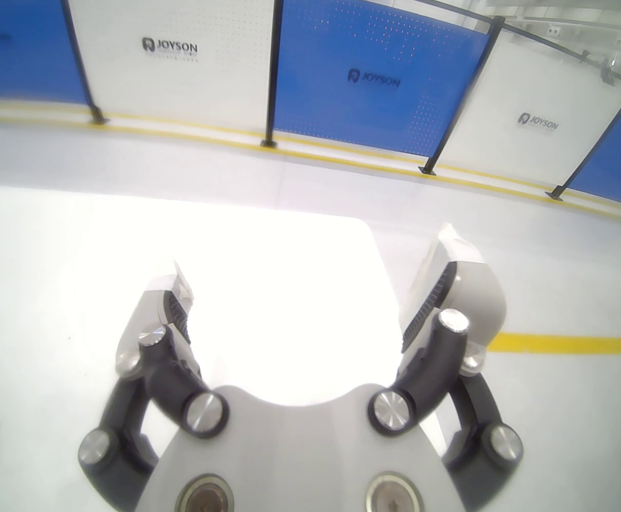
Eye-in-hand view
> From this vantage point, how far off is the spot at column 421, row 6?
The distance from the camera to the spot at column 421, row 6 comes out to 142 cm.
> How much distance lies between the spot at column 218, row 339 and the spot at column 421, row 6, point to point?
Between the spot at column 218, row 339 and the spot at column 421, row 6, the distance is 221 cm.
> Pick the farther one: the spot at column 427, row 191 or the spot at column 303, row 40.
Between the spot at column 427, row 191 and the spot at column 303, row 40, the greater distance from the camera belongs to the spot at column 427, row 191.
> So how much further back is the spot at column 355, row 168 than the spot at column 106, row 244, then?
Compared with the spot at column 106, row 244, the spot at column 355, row 168 is farther from the lens by 167 cm.
